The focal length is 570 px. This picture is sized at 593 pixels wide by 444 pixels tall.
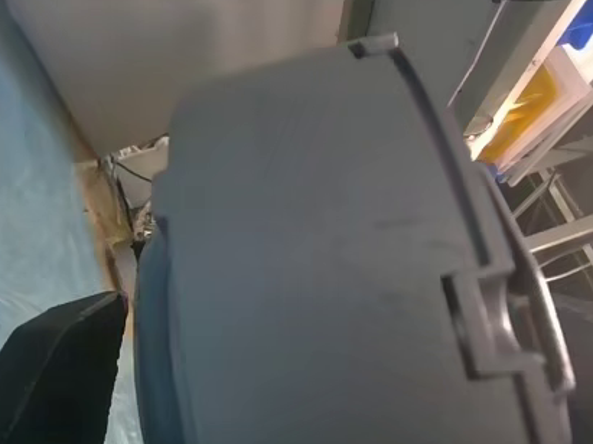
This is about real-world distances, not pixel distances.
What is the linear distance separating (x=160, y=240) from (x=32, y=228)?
40.2cm

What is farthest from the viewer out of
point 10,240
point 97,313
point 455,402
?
point 10,240

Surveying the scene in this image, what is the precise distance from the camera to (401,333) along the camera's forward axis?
0.200 ft

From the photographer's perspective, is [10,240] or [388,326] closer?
[388,326]

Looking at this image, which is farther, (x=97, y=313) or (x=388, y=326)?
(x=97, y=313)

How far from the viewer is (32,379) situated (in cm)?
6.8

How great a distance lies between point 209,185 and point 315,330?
2.2cm

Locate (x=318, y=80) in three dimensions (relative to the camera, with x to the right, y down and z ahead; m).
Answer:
(0.003, -0.019, 0.078)

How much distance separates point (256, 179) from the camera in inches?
2.75

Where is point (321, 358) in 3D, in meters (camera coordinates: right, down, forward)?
(0.003, 0.015, 0.061)

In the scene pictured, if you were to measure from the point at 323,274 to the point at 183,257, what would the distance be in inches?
0.65

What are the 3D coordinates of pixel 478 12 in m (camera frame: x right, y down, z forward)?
(0.127, -0.147, 0.415)

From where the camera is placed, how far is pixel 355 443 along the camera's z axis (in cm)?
5.8

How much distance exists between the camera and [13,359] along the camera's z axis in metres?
0.073

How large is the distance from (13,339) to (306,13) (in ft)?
2.651

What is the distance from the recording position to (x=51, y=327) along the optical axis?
0.259 ft

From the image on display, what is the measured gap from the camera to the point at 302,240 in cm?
6.5

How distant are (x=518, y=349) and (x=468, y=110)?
0.452m

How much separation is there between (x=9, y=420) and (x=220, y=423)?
0.083ft

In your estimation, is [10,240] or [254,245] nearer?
[254,245]

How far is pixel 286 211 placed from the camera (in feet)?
0.221

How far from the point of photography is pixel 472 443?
0.190ft

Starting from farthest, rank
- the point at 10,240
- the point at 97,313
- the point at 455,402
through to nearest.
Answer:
the point at 10,240, the point at 97,313, the point at 455,402
